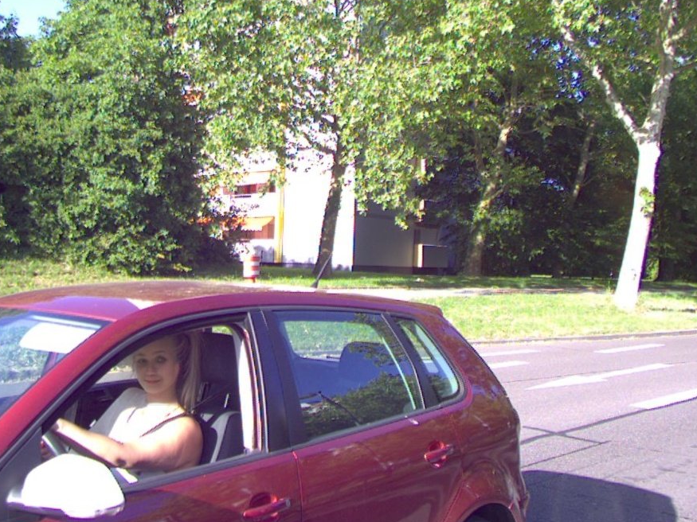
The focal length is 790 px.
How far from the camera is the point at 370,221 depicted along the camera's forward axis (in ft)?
155

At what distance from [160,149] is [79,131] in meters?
2.38

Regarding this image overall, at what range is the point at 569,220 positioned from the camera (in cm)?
4392

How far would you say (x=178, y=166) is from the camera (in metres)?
23.1

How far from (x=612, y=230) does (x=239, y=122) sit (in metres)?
27.9

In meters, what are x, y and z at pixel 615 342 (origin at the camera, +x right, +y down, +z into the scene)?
(5.33, 1.63, 17.80)

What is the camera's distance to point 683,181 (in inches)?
1835

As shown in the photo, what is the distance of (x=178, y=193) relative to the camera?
23108mm

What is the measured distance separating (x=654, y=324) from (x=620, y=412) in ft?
41.2

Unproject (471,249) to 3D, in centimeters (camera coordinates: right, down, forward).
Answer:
(533, -50, 3785)

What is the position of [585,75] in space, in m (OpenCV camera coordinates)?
(8.03, -6.24, 30.13)

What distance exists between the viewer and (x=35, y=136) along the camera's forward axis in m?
20.7

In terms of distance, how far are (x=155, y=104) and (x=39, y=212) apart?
470 cm

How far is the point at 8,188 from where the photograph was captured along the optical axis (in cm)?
2096

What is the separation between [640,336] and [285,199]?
31.3 meters

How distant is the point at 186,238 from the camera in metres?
23.9

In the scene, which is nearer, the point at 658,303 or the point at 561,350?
the point at 561,350

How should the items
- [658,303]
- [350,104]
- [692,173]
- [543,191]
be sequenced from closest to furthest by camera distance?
[350,104]
[658,303]
[543,191]
[692,173]

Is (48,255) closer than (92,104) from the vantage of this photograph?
Yes

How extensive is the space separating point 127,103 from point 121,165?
1716 millimetres

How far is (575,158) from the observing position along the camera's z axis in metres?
42.5

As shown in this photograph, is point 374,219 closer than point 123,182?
No

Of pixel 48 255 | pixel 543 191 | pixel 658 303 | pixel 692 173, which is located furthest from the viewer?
pixel 692 173
